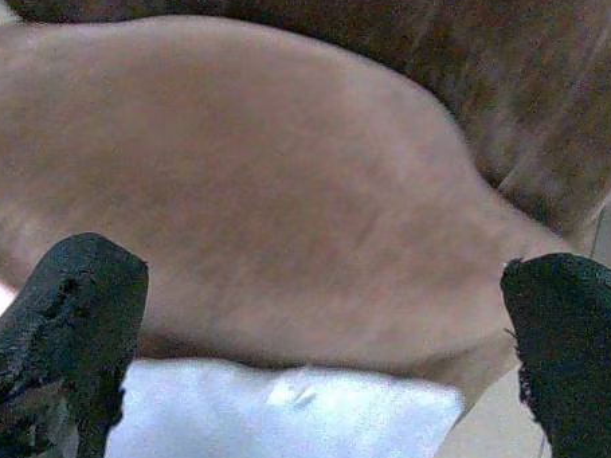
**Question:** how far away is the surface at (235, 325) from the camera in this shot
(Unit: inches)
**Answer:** 16.3 in

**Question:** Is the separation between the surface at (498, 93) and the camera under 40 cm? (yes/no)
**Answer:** no

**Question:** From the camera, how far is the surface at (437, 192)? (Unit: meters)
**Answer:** 0.528 m

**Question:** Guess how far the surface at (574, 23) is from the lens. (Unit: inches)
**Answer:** 18.4 in

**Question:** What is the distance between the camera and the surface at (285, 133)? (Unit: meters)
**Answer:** 0.541 m

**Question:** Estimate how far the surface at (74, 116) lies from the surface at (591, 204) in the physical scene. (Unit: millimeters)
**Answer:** 494 mm

